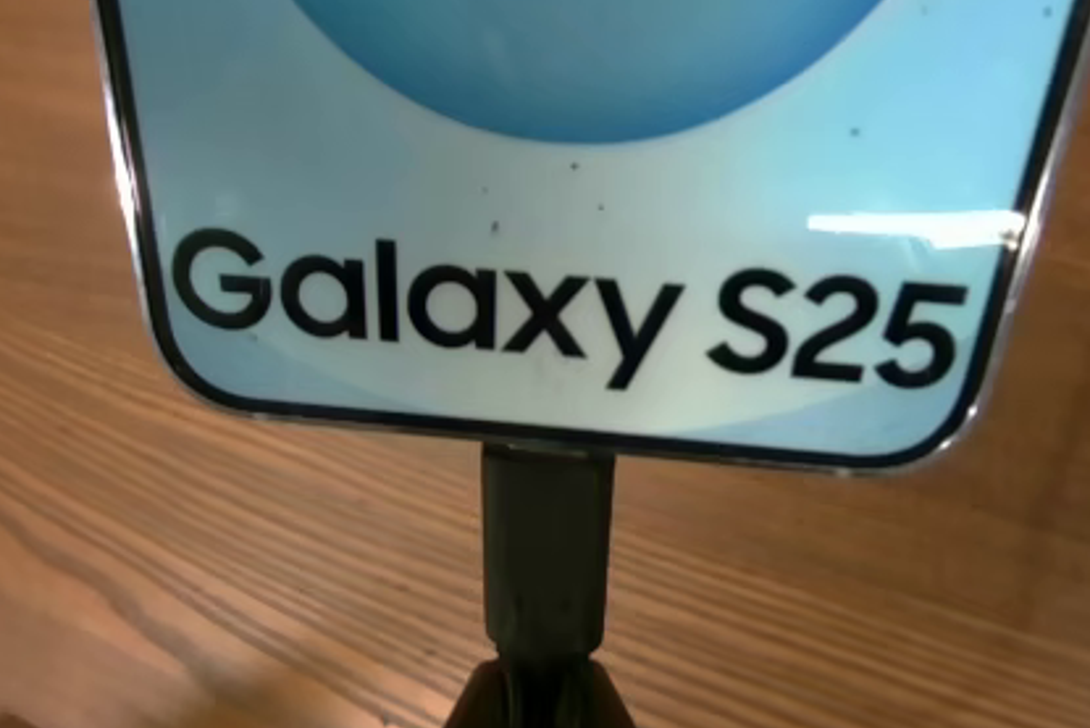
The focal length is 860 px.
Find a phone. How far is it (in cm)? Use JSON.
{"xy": [584, 177], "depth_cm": 6.0}
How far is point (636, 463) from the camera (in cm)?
34.3
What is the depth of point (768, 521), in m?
0.323
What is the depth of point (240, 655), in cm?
41.6
